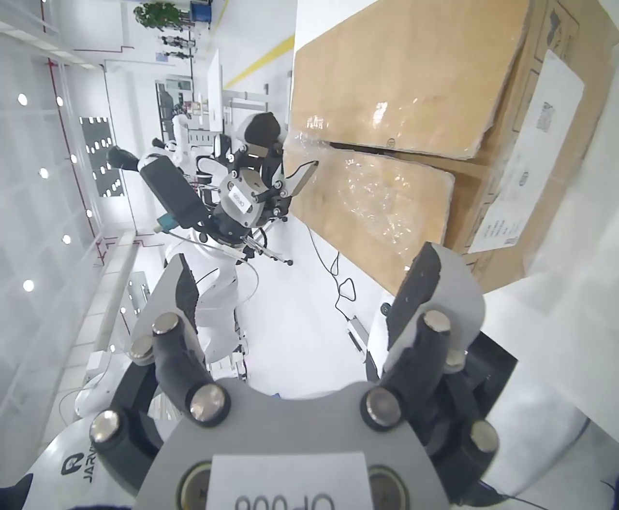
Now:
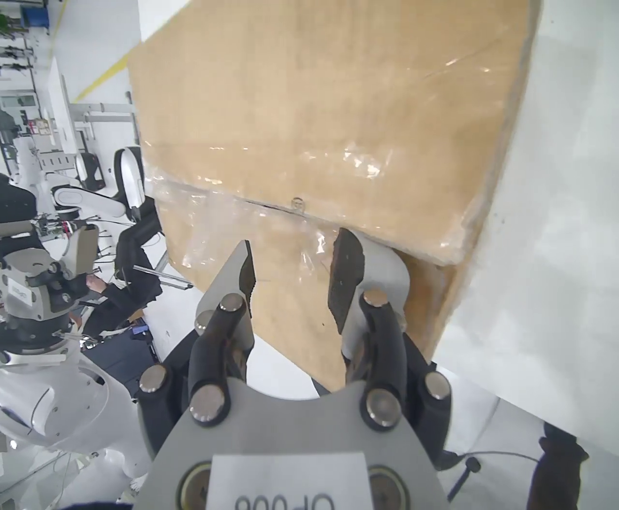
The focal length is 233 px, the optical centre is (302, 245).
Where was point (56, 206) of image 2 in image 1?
[197, 171]
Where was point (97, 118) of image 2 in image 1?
[238, 105]
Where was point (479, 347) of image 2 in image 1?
[537, 328]
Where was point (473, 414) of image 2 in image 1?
[525, 455]
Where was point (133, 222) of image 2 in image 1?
hidden
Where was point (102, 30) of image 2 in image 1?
[254, 28]
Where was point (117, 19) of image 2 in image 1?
[268, 19]
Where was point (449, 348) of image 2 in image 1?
[506, 326]
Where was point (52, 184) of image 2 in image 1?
[198, 153]
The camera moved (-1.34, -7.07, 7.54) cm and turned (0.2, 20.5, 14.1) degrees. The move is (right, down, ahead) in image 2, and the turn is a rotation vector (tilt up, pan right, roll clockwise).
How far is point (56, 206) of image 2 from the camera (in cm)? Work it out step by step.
Match in image 1: (197, 171)
Lens distortion: too large to triangulate
Depth by eye ~ 156.8 cm
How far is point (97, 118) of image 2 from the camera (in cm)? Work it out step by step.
Match in image 1: (238, 105)
Lens distortion: too large to triangulate
Depth by eye ~ 190.9 cm
